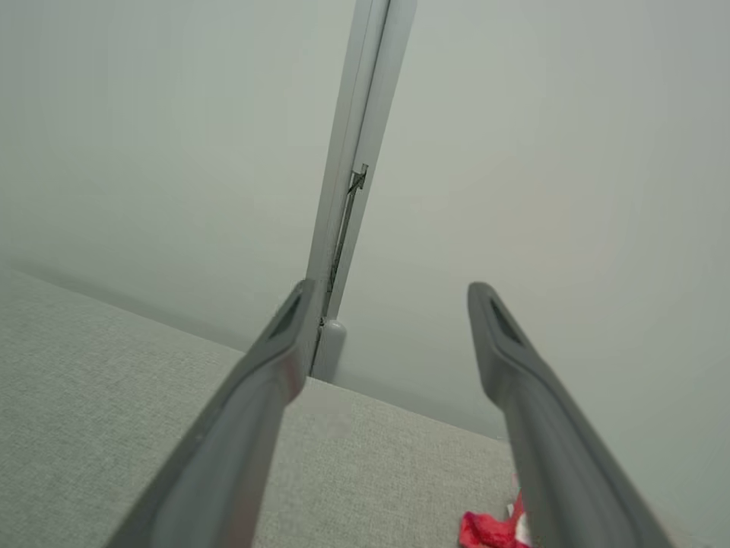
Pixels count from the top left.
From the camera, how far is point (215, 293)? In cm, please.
Around 64.4 cm.
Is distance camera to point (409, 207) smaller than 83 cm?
Yep.
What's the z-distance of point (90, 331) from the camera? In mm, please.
The camera is 327 mm from point (90, 331).
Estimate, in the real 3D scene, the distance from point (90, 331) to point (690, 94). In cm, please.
Close to 63.7 cm.
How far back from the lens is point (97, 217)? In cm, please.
Roughly 63.4 cm from the viewpoint.
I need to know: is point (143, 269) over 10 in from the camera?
Yep.
